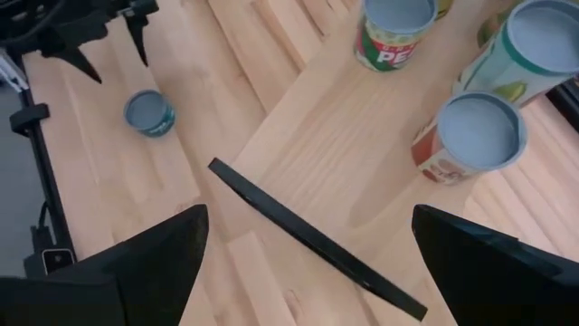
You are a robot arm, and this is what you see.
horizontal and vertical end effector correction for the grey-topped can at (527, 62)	Right by 0.157m, up by 0.052m
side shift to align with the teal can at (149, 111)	Left by 0.216m
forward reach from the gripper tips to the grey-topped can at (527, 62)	0.119m
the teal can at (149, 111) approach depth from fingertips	0.339m
